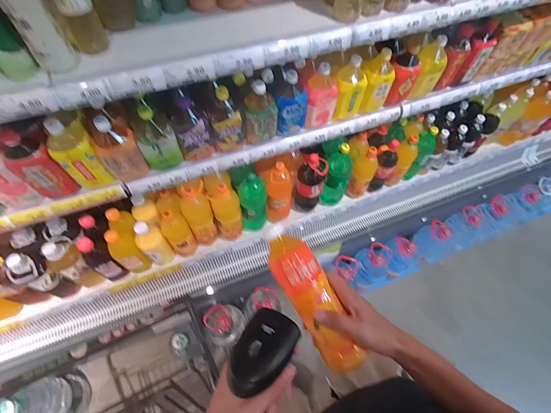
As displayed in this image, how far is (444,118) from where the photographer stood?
1.216 m

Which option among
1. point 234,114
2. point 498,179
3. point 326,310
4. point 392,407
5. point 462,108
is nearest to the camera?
point 326,310

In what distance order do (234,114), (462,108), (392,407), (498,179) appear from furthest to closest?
(498,179), (462,108), (234,114), (392,407)

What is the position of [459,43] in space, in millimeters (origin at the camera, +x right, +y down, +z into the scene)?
(546, -482, 860)

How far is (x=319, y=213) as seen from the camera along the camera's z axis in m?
1.235

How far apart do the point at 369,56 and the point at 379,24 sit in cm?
20.0

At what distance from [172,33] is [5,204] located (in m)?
0.590

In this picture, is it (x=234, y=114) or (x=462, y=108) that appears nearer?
(x=234, y=114)

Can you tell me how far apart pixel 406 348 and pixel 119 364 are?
135.5cm

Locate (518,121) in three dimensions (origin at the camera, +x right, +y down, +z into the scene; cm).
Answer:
(110.1, -38.4, 131.5)

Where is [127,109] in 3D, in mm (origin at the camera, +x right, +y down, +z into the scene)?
(-378, -247, 742)

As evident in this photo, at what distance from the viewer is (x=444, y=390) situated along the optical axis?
1.234 feet

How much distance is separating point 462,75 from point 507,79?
0.867ft

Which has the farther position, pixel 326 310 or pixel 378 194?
pixel 378 194

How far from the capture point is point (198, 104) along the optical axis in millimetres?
794

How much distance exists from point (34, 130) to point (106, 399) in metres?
1.102

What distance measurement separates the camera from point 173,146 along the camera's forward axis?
780 millimetres

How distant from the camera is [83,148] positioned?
27.11 inches

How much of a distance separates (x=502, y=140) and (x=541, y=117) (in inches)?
6.39

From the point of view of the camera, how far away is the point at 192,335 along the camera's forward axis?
43.37 inches

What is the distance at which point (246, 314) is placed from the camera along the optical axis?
1.224m

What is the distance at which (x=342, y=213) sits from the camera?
4.107ft

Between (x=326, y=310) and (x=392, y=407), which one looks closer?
(x=326, y=310)
